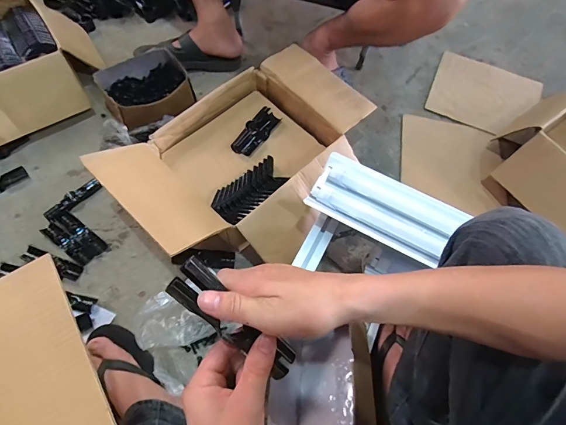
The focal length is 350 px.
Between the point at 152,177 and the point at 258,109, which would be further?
the point at 258,109

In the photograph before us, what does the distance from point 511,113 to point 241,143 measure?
82.9 centimetres

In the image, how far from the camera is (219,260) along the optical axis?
2.430 ft

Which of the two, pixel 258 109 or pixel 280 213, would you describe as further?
pixel 258 109

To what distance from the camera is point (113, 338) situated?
0.62 meters

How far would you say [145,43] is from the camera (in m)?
1.04

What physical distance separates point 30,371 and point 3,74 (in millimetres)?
715

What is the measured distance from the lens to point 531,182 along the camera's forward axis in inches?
31.09

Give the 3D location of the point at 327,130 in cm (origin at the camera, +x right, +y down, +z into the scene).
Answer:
(10.2, -18.8, 79.8)

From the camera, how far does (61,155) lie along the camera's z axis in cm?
86.5

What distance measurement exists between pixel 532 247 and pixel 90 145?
92.5cm

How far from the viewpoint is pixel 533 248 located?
341mm

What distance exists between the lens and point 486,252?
35.7 cm

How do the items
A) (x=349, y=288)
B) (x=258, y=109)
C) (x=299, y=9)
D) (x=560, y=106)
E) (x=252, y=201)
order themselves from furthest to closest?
(x=299, y=9)
(x=560, y=106)
(x=258, y=109)
(x=252, y=201)
(x=349, y=288)

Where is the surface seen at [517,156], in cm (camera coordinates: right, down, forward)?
(53.7, -12.9, 79.6)

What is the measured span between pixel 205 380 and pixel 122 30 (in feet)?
3.72

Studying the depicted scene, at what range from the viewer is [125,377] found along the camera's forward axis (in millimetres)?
577

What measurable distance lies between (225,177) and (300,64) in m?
0.34

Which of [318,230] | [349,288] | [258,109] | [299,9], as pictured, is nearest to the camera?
[349,288]

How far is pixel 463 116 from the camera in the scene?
1.01 metres

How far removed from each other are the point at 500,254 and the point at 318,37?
2.506ft

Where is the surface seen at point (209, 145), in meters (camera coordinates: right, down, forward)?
(-0.171, -0.154, 0.800)

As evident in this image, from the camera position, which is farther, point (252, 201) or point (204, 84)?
point (204, 84)
